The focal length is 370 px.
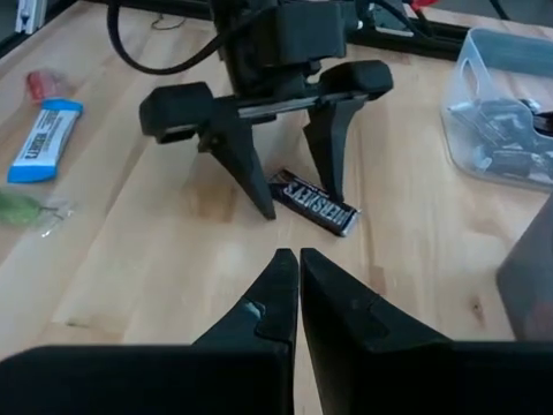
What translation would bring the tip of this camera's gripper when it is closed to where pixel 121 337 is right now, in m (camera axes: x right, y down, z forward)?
(-0.095, 0.055, 0.099)

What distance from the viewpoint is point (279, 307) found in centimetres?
7.0

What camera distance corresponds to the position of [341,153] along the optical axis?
0.29 meters

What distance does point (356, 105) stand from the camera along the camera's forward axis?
0.943 feet

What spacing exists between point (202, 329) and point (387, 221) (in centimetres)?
16.0

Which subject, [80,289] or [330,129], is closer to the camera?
[80,289]

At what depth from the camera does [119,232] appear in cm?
25.5

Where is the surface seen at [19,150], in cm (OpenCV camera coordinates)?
(-20.5, -4.5, 29.3)

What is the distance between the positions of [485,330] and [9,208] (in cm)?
32.3

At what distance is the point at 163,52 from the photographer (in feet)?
1.40

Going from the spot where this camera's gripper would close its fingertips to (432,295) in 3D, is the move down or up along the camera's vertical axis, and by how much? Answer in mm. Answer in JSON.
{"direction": "down", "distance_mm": 41}

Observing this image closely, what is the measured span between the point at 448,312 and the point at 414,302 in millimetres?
23

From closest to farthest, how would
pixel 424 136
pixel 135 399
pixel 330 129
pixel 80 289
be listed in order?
1. pixel 135 399
2. pixel 80 289
3. pixel 330 129
4. pixel 424 136

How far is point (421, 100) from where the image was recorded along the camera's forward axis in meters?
0.42

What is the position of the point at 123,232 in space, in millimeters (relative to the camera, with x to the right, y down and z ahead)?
(-104, 17, 255)

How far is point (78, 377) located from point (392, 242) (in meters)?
0.27

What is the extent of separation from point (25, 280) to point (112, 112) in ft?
0.58

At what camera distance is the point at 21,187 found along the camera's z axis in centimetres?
27.2

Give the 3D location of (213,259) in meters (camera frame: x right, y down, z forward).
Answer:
(-0.042, 0.035, 0.249)

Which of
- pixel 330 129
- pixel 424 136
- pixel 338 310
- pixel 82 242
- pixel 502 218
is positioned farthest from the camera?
pixel 424 136

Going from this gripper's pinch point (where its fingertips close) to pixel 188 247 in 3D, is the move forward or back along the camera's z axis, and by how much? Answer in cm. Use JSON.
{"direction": "forward", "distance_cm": 14.4}

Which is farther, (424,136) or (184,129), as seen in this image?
(424,136)

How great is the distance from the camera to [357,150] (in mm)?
346

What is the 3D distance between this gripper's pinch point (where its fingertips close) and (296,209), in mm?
177

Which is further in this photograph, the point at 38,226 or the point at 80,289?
the point at 38,226

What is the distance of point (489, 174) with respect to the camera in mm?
336

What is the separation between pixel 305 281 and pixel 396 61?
461 mm
